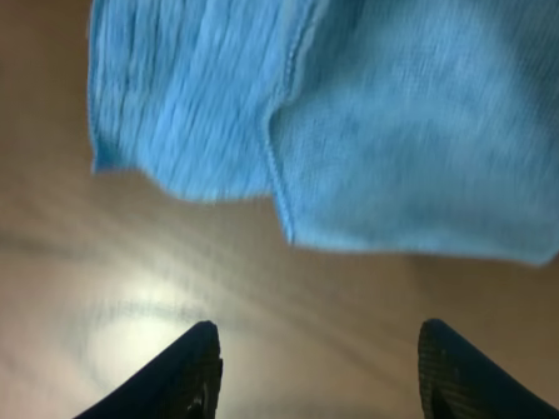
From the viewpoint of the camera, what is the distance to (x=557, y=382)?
18.2cm

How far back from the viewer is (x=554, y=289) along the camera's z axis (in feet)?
0.59

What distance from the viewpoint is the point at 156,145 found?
20.1 cm

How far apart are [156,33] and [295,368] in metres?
0.17

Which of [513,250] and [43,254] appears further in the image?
[43,254]

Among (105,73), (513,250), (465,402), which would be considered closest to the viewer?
(465,402)

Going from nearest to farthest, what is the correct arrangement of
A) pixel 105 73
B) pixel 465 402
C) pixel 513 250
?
1. pixel 465 402
2. pixel 513 250
3. pixel 105 73

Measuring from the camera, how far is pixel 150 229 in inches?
8.18

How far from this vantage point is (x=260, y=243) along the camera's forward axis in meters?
0.20

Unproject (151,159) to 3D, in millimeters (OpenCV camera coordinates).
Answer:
(-61, -24, 202)

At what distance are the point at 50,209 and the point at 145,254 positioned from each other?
0.05 m

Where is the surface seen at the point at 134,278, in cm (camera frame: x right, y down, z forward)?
(-7.2, 3.4, 21.0)

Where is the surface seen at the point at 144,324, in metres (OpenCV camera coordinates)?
(-0.067, 0.058, 0.210)

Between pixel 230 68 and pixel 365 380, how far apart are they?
16.3 centimetres

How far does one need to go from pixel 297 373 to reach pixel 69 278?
0.408ft

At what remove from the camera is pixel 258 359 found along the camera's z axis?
0.20 m

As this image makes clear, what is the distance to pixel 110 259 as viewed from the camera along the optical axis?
211 mm

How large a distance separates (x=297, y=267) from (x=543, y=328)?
12.1 centimetres

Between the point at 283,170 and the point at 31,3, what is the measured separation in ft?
0.51

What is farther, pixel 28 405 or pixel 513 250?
pixel 28 405

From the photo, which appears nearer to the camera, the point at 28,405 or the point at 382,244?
the point at 382,244

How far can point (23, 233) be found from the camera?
217 mm

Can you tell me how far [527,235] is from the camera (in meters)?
0.18
